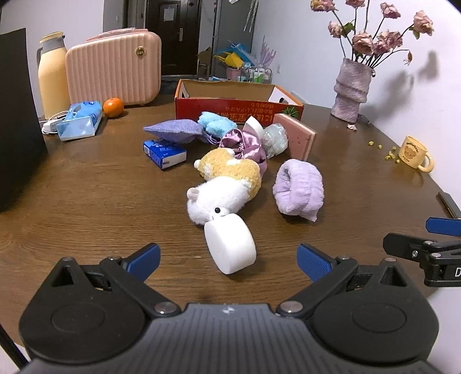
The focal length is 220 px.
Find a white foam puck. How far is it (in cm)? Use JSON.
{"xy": [228, 236], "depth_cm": 20.3}
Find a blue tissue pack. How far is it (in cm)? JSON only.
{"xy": [165, 153], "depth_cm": 35.3}
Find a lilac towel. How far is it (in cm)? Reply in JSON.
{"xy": [298, 187], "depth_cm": 27.8}
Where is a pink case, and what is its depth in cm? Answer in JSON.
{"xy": [117, 62], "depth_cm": 48.1}
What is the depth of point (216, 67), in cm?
277.2
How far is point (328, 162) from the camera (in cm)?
44.9
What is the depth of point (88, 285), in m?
0.063
